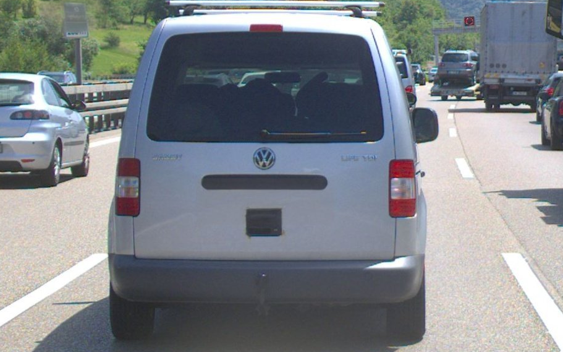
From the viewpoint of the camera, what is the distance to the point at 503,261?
16.6 metres

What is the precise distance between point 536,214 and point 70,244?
5556 millimetres

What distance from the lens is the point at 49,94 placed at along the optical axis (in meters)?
26.5

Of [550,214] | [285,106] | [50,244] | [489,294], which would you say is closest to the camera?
[285,106]

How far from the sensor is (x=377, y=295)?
1077 cm

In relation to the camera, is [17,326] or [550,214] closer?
[17,326]

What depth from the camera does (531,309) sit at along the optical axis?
13590 mm

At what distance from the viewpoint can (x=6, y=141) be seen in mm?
26125

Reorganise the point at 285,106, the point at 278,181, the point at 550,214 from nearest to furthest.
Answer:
the point at 278,181 < the point at 285,106 < the point at 550,214

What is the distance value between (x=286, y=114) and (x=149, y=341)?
55.1 inches

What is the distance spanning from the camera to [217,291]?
10.7m

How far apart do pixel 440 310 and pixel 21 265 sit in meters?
4.23

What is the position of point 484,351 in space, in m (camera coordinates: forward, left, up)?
(11.24, -1.08, -0.92)

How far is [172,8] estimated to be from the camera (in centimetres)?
1171

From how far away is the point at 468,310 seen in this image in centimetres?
1341

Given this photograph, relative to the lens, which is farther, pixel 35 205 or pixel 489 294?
pixel 35 205

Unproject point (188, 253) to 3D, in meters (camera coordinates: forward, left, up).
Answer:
(10.84, 0.47, -0.39)

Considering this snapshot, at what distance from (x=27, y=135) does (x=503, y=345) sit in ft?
50.1

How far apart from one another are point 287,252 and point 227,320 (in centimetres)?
109

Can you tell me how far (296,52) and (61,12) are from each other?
133 ft

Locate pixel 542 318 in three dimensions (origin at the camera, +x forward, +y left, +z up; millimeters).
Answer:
(12897, -1590, -862)

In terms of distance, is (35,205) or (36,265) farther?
(35,205)

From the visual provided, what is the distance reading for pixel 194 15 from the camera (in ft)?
41.1
